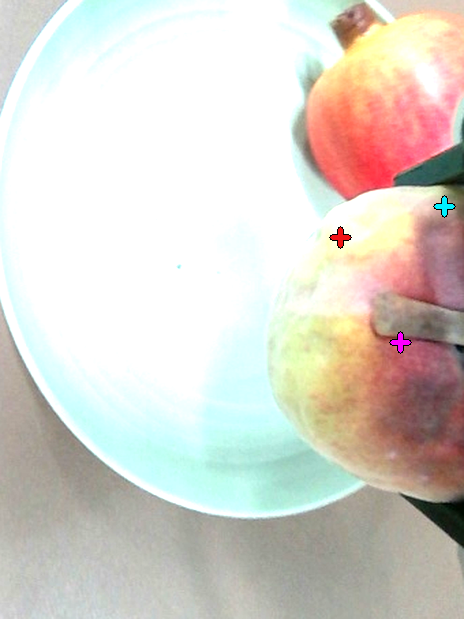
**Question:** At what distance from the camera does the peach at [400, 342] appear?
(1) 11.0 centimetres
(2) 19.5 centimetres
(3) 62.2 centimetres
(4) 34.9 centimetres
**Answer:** 1

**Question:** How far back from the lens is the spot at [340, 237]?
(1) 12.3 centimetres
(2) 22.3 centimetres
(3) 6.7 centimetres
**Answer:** 1

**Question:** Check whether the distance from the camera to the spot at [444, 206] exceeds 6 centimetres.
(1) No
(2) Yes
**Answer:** 2

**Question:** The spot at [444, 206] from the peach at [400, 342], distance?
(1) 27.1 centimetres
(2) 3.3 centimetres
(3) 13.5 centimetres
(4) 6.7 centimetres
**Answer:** 2

